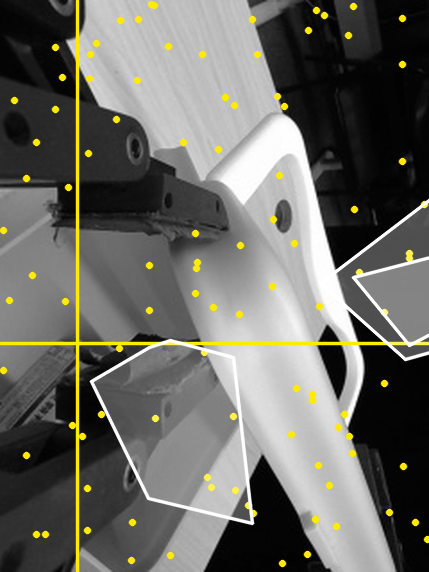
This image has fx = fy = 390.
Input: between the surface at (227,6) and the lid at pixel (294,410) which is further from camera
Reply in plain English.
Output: Ranking the surface at (227,6) and the lid at pixel (294,410) by depth, the farther comes out as the surface at (227,6).
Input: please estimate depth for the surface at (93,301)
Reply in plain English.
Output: From where the picture was taken, the surface at (93,301) is about 33.9 cm away.
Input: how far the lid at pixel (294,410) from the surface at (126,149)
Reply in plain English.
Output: From the lid at pixel (294,410) to the surface at (126,149) it is 8.6 cm.
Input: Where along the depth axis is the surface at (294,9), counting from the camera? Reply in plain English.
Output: Measured from the camera, the surface at (294,9) is 162.2 cm away.
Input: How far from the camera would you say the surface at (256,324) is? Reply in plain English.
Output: The surface at (256,324) is at a depth of 9.6 cm.
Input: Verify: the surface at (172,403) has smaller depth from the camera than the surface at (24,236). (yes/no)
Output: yes
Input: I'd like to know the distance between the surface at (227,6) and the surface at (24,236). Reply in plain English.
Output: Going straight from the surface at (227,6) to the surface at (24,236) covers 41.7 cm.
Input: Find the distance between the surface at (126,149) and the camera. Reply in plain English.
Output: In camera coordinates, the surface at (126,149) has a depth of 6.4 cm.
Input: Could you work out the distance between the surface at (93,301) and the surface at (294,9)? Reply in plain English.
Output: distance from the surface at (93,301) to the surface at (294,9) is roughly 185.0 cm
